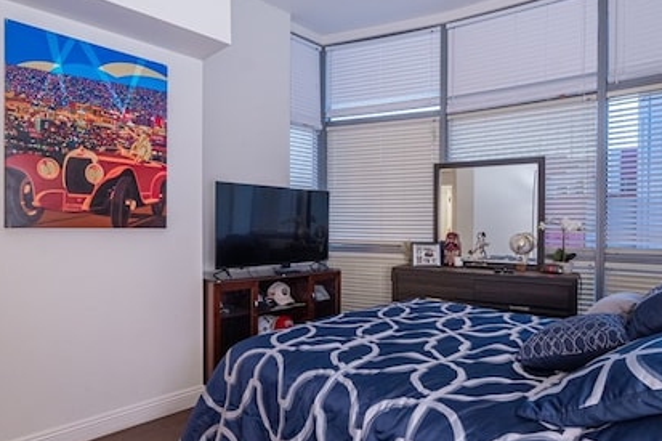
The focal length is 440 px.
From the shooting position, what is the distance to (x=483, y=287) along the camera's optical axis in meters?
3.36

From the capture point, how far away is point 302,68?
4446 mm

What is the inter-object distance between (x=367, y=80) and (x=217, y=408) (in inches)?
138

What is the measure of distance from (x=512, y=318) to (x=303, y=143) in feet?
9.44

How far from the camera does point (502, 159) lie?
3.68m

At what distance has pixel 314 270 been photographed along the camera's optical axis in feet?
12.8

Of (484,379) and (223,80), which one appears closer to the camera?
(484,379)

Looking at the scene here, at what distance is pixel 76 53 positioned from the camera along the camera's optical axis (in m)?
2.49

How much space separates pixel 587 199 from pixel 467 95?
1369mm

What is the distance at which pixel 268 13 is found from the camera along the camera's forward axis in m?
3.98

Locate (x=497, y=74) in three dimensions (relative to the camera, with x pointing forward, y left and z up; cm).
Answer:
(378, -145, 126)

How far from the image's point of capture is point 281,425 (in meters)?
1.52

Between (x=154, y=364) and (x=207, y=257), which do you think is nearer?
(x=154, y=364)

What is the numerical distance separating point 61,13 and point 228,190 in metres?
1.40

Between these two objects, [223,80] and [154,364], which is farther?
[223,80]

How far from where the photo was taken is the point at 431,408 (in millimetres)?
1232

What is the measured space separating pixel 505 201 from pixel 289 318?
2067mm

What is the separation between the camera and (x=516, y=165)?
3627 mm

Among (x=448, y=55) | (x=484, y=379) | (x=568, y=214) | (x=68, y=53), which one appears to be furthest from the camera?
(x=448, y=55)

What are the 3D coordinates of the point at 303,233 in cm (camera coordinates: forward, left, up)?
(380, 22, -12)

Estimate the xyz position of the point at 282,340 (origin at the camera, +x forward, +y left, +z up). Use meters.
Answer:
(1.88, 0.20, -0.52)

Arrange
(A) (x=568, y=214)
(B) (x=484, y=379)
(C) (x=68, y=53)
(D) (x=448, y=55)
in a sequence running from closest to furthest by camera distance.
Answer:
(B) (x=484, y=379)
(C) (x=68, y=53)
(A) (x=568, y=214)
(D) (x=448, y=55)

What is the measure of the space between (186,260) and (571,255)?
2833 mm
